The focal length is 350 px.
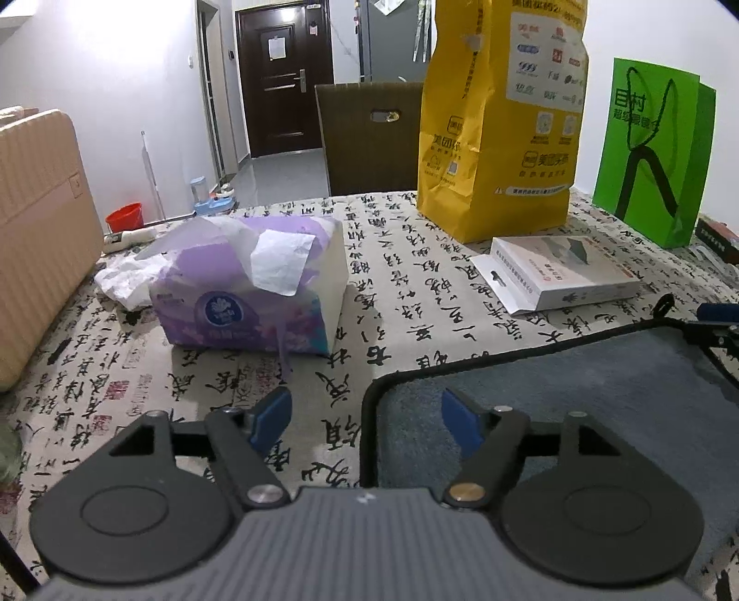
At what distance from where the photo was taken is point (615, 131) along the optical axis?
389 mm

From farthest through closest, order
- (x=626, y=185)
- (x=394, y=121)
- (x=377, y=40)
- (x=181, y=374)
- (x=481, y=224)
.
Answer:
(x=377, y=40) > (x=394, y=121) > (x=626, y=185) > (x=481, y=224) > (x=181, y=374)

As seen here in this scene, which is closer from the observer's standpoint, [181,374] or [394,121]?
[181,374]

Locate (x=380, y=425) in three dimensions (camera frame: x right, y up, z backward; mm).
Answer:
(7, -63, -178)

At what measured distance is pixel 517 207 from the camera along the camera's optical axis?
1.099ft

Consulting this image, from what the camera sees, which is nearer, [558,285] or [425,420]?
[425,420]

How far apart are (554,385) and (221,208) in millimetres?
2548

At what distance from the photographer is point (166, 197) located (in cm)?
223.9

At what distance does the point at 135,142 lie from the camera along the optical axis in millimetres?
1911

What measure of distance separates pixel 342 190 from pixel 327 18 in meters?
3.856

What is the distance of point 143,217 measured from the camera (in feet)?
7.393

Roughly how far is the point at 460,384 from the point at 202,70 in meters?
3.542

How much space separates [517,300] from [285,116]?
4.444 meters

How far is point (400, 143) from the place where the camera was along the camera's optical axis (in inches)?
37.42

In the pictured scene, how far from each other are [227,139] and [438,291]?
12.983 ft

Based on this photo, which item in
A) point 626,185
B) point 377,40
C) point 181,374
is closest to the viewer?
point 181,374

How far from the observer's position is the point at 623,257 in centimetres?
33.9

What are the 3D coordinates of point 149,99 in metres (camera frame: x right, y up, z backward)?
(-1.563, 1.492, -1.763)

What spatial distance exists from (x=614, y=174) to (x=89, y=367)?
2.366 ft

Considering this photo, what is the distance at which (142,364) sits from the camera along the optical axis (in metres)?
0.231

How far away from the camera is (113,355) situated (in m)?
0.238

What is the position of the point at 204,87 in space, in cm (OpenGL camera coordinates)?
(-153.1, 206.7, -249.5)

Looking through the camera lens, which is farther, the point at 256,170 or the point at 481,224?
the point at 256,170
